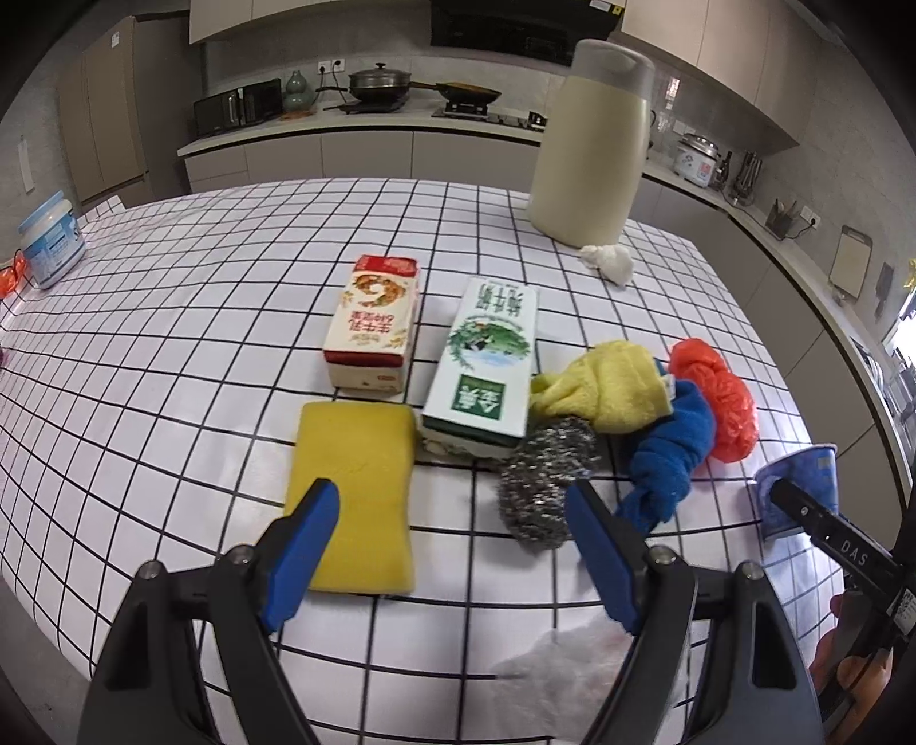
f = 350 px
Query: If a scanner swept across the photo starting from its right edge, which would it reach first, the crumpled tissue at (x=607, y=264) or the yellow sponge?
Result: the crumpled tissue
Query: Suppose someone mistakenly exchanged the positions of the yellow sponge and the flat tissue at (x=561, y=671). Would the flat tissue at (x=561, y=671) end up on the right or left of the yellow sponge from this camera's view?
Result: left
